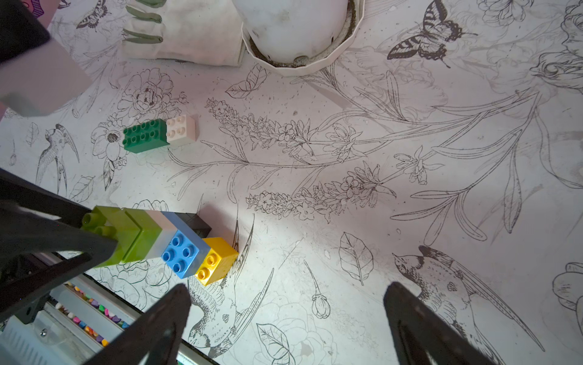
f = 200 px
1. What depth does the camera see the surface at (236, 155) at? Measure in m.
0.275 m
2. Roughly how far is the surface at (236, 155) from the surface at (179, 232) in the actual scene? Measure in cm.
11.3 cm
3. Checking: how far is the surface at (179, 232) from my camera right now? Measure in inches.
8.1 in
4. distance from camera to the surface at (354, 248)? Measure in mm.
218 mm
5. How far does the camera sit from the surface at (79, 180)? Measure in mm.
337 mm
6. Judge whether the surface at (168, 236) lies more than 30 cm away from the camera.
nope
